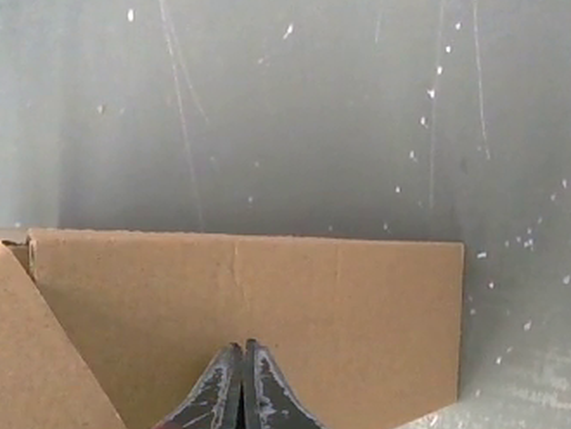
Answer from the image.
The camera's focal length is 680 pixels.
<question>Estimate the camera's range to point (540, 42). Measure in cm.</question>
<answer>24.3 centimetres.</answer>
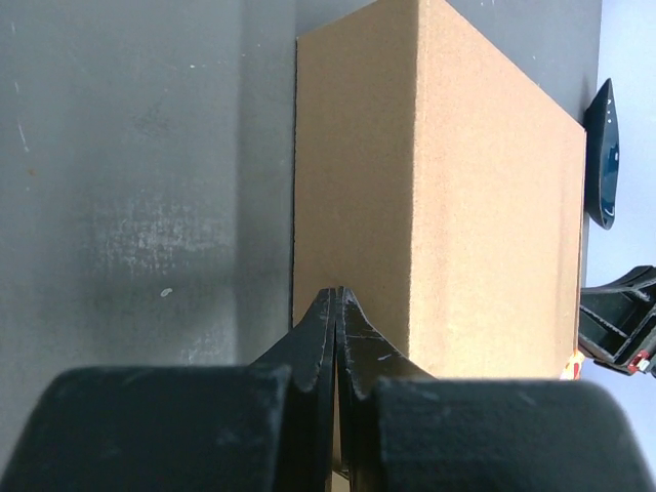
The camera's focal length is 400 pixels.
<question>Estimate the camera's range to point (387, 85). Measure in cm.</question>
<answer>14.3 centimetres.</answer>
